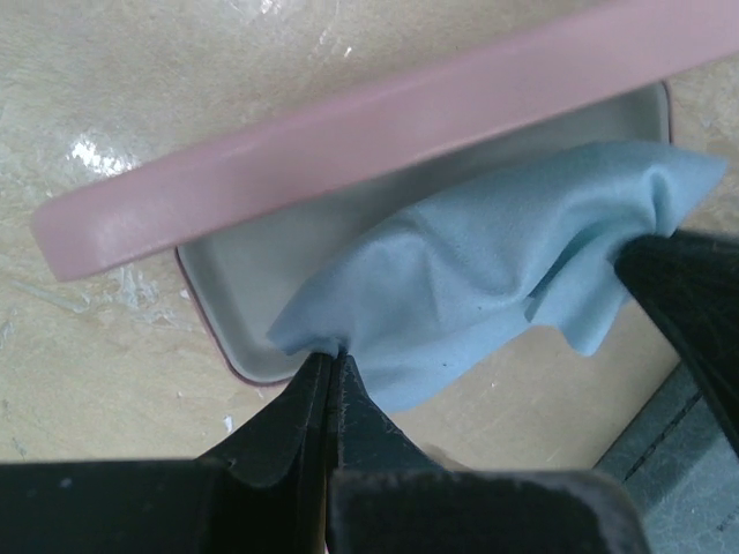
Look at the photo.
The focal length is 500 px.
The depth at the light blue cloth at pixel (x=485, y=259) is 13.5 cm.
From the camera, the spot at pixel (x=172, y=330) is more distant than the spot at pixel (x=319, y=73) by 2.6 cm.
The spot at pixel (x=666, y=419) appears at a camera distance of 20.6 cm.
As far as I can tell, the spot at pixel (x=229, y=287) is 17.5 cm from the camera.
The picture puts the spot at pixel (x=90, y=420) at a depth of 19.0 cm.
